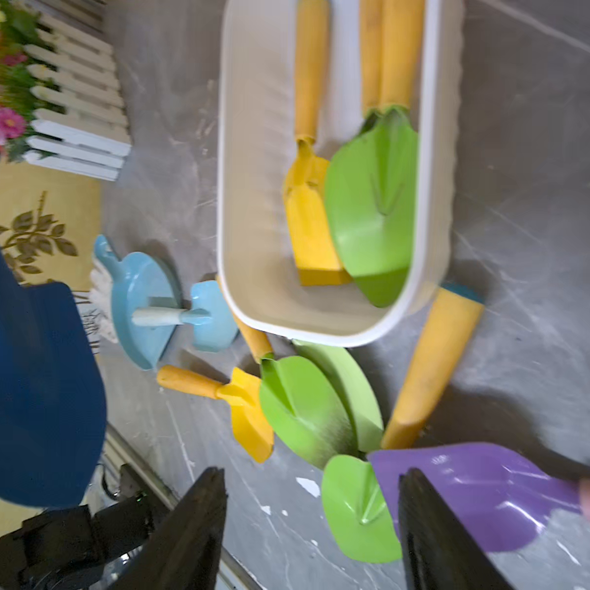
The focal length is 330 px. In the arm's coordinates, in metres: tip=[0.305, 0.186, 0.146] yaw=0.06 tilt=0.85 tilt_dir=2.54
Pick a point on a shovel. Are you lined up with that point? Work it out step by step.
Shovel: pixel (2, 382)
Where the gripper would land if lowered vertically: (466, 390)
Error right in the image ≈ -0.119 m
Error up in the image ≈ 0.017 m
Image right, in the arm's axes = (cos(yaw), sin(yaw)) = (cos(0.06), sin(0.06)) = (0.998, 0.060)
Image up, in the arm's axes = (-sin(yaw), cos(yaw)) = (-0.060, 0.998)
Move = error right · image right + error up · image up = -0.119 · (0.998, 0.060) + 0.017 · (-0.060, 0.998) = (-0.120, 0.010) m
Goal = tip + move = (0.305, 0.186) + (-0.120, 0.010) = (0.185, 0.196) m
Distance to move = √((-0.120)² + 0.010²) = 0.120 m
Lined up (within 0.02 m)? 0.120 ≥ 0.02, so no
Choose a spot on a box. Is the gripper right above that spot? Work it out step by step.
Box: pixel (226, 205)
Where the gripper would land if lowered vertically: (466, 390)
Error right in the image ≈ -0.148 m
Error up in the image ≈ 0.118 m
Image right, in the arm's axes = (cos(yaw), sin(yaw)) = (cos(0.06), sin(0.06)) = (0.998, 0.060)
Image up, in the arm's axes = (-sin(yaw), cos(yaw)) = (-0.060, 0.998)
Move = error right · image right + error up · image up = -0.148 · (0.998, 0.060) + 0.118 · (-0.060, 0.998) = (-0.155, 0.109) m
Goal = tip + move = (0.305, 0.186) + (-0.155, 0.109) = (0.150, 0.295) m
Distance to move = √((-0.155)² + 0.109²) = 0.189 m
Lined up (within 0.02 m)? 0.189 ≥ 0.02, so no
